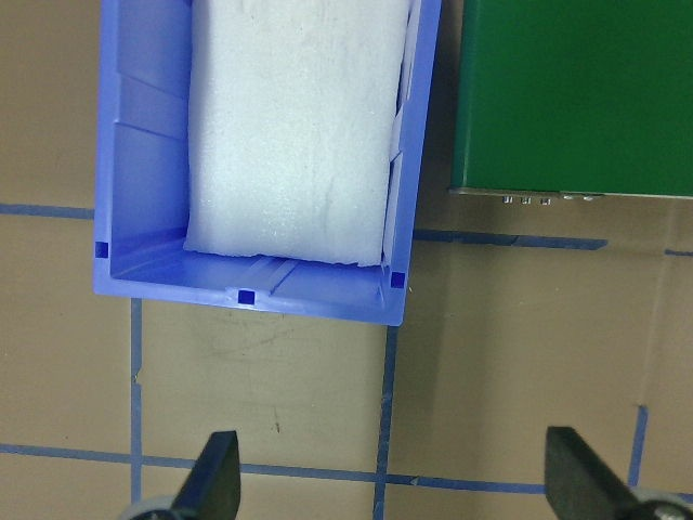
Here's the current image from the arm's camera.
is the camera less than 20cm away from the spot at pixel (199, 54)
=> no
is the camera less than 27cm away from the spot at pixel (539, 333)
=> no
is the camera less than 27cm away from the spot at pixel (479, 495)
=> no
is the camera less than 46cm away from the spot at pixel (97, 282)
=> yes
